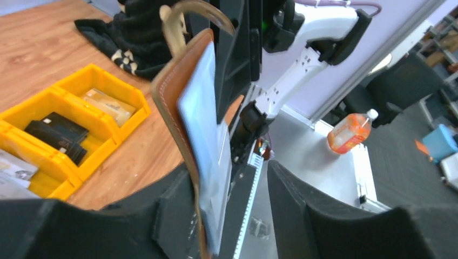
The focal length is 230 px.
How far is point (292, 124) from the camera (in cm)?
90.9
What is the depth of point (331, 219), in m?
0.049
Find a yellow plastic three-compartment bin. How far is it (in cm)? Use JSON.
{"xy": [59, 177], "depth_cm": 43.8}
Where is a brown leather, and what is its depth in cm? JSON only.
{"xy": [169, 83], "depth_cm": 9.6}
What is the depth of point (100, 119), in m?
0.491
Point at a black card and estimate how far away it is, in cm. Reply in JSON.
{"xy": [62, 125], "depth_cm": 50.2}
